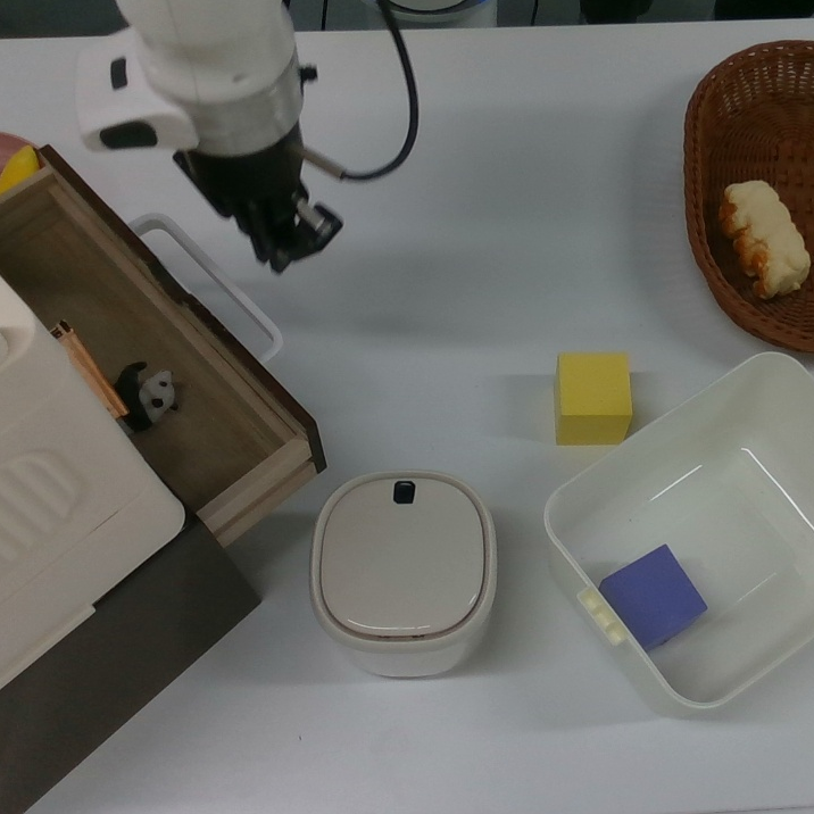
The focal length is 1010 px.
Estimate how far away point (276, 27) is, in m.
0.55
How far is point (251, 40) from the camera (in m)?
0.53
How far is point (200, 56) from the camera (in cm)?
52.2
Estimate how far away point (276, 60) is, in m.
0.56
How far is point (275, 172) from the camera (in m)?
0.63
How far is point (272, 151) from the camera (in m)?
0.62
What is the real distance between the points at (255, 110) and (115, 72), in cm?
8.6
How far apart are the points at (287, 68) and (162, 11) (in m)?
0.09
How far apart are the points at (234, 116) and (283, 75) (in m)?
0.04
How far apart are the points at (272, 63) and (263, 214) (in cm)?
15.1
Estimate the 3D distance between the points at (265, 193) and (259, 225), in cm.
6.0
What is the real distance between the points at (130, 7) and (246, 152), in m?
0.12
